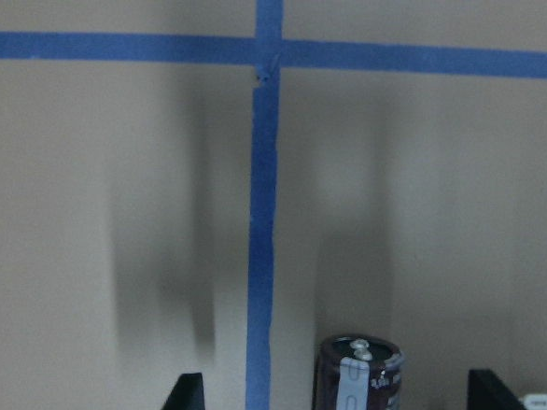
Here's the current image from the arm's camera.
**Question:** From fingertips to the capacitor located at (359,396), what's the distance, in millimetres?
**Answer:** roughly 21 millimetres

